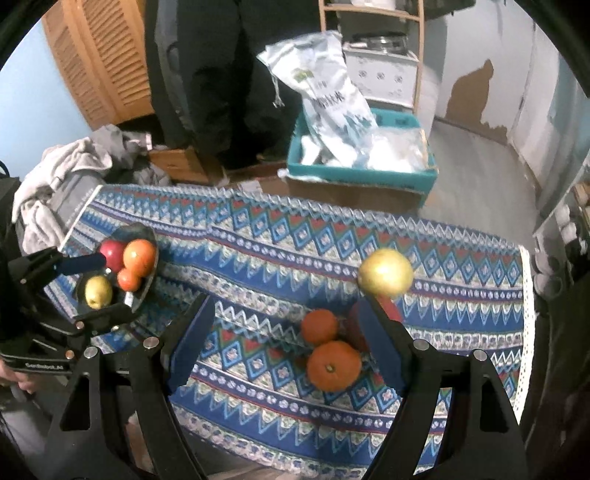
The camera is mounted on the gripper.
From where the picture was taken, the yellow-green apple located at x=385, y=276 is about 25.5 cm away.
In camera coordinates, the smaller orange fruit located at x=129, y=280 has a depth of 33.4 cm.
From where the picture was taken, the yellow apple located at x=98, y=292 is about 31.1 cm away.
Looking through the camera, the red apple located at x=113, y=253 is about 34.8 cm away.
